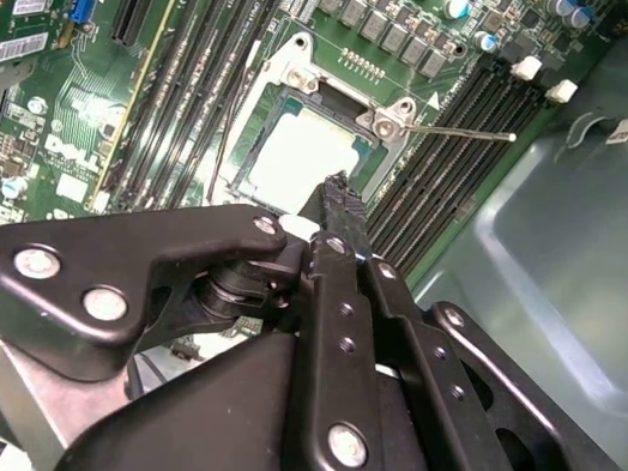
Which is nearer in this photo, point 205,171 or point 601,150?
point 601,150

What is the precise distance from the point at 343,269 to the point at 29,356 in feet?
0.223

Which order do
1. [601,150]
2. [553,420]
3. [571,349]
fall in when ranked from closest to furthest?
1. [553,420]
2. [571,349]
3. [601,150]

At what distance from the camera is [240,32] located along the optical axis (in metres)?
0.202

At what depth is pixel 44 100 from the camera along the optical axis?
0.212 meters

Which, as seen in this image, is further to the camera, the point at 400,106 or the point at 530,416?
the point at 400,106

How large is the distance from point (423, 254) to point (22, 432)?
0.218 metres

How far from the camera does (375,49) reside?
208 millimetres

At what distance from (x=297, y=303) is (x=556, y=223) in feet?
0.468

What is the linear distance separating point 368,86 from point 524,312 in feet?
0.385

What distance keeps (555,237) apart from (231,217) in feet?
0.492

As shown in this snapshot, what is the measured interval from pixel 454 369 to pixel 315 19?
0.534 ft

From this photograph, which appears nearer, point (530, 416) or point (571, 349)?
point (530, 416)

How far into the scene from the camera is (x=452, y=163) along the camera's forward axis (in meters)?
0.235

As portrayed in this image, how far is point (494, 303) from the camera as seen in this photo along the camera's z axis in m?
0.208

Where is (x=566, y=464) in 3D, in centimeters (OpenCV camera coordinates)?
(4.7, 4.2, 8.8)

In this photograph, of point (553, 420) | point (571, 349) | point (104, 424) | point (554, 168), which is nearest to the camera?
point (104, 424)

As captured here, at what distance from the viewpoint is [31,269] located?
0.215 ft

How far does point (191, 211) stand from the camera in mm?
101

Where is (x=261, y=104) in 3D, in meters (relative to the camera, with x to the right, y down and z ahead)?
(-0.024, -0.060, 0.217)

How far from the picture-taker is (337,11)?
199 millimetres

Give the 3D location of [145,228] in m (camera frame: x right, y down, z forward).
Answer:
(-0.032, -0.001, 0.088)

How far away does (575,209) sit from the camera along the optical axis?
0.196 metres
